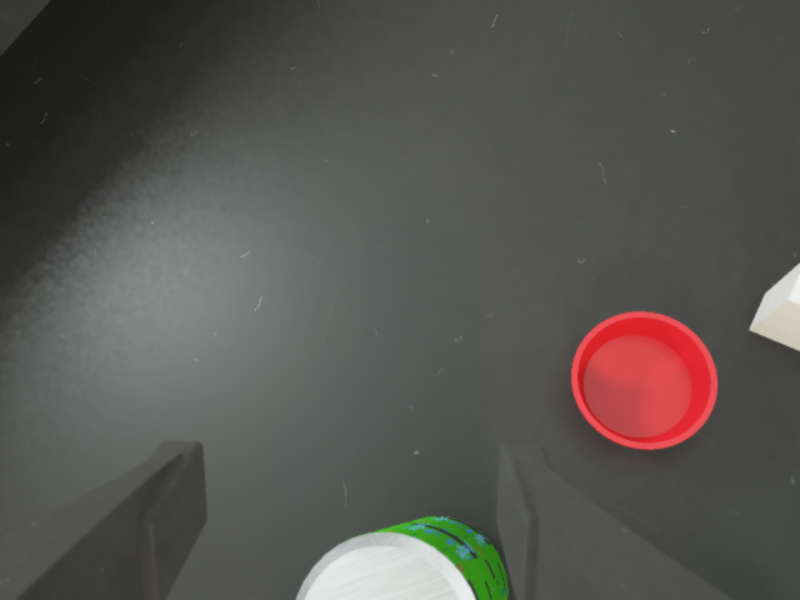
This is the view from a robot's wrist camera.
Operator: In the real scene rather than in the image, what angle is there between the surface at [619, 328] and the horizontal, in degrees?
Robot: Roughly 81°
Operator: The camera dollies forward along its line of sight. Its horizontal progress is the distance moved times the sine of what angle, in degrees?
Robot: Roughly 20°
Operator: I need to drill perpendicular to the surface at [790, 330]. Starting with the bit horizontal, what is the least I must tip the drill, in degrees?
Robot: Roughly 0°
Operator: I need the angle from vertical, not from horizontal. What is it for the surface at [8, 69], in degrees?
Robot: Roughly 90°
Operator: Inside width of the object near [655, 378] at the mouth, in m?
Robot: Roughly 0.059 m
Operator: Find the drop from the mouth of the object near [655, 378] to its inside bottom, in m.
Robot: Roughly 0.023 m
